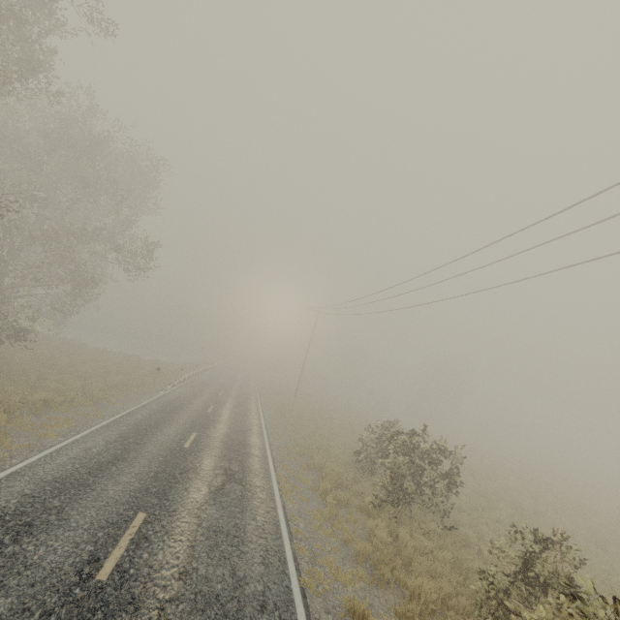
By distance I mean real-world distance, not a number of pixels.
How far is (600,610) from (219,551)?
6546 mm

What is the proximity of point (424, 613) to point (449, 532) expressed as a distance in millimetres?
5109

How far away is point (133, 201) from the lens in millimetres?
24234

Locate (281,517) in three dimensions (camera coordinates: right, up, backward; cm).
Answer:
(-85, -617, -921)

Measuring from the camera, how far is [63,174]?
1814cm

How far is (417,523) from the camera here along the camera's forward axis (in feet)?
38.2

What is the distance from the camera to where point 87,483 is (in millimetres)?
8094

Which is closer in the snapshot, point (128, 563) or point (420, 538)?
point (128, 563)

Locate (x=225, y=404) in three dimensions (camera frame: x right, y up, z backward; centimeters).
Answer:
(-644, -718, -2356)

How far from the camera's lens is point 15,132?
18.2 meters

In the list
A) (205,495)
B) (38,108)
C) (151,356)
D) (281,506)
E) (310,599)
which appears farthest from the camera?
(151,356)

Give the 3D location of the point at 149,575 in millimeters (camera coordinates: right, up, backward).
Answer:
(-2917, -4839, -5641)

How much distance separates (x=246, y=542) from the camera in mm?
7461

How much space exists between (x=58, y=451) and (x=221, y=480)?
504cm

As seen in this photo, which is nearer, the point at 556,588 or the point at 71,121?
the point at 556,588

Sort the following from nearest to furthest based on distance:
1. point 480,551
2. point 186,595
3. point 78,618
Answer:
point 78,618 → point 186,595 → point 480,551

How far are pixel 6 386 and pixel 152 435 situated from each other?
25.2 feet

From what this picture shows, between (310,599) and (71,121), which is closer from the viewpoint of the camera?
(310,599)
